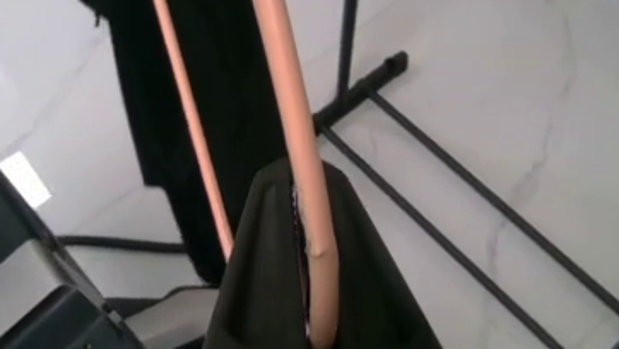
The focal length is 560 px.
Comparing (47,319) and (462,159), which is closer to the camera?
(47,319)

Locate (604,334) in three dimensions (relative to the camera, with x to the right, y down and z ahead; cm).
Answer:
(53.7, 29.3, 105.2)

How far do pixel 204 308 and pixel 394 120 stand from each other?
652 millimetres

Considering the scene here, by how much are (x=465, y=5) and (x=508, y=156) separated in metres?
0.41

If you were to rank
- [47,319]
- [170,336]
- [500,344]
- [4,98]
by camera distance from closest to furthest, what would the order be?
[47,319]
[170,336]
[500,344]
[4,98]

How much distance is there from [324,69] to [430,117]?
267 mm

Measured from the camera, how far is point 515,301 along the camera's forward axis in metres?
1.08

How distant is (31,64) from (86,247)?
51.0cm

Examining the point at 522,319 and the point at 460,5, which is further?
the point at 460,5

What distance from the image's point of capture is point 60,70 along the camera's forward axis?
1275 millimetres

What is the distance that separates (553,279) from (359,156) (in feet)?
1.46

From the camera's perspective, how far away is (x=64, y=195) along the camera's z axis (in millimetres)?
1142

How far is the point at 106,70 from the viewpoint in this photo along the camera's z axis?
4.201 feet

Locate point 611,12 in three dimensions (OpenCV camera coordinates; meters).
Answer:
(0.704, -0.379, 1.371)

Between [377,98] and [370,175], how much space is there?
19.2 centimetres

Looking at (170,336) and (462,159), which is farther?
(462,159)

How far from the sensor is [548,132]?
1.24m

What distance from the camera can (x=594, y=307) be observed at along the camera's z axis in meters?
1.07

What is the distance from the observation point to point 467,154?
4.000 feet

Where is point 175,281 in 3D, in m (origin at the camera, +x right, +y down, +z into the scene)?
(-0.265, 0.212, 1.065)

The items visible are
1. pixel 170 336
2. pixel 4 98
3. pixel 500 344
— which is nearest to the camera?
pixel 170 336

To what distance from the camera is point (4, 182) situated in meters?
0.46

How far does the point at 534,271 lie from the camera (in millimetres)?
1105
